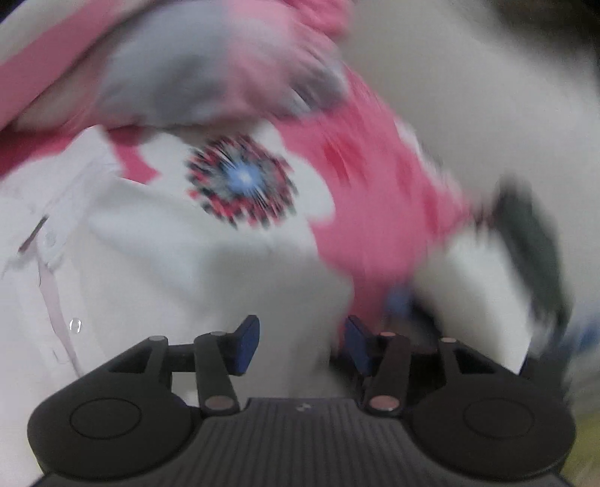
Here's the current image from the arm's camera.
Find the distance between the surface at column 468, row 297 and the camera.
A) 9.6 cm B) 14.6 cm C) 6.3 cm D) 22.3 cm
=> D
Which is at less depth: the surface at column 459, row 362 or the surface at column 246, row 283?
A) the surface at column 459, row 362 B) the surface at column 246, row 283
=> A
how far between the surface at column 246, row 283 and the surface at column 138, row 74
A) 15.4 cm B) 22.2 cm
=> B
